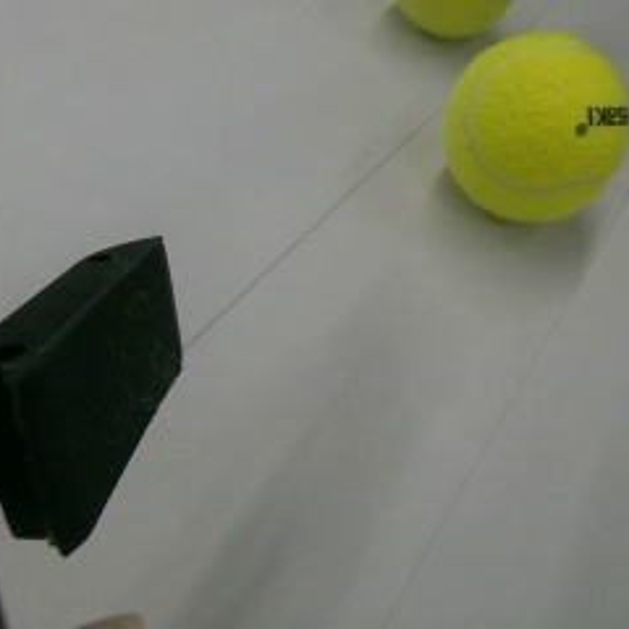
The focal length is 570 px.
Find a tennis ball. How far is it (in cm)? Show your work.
Location: (538, 103)
Endpoints: (537, 35), (537, 221)
Span in pixels = 221 − 35 = 186 px
Physical span ≈ 6.2 cm
Distance from the camera = focal length × physical span ÷ span in pixels = 570 × 6.2 ÷ 186 = 19.0 cm
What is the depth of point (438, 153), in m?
0.243
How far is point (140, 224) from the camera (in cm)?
19.1
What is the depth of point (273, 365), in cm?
17.3
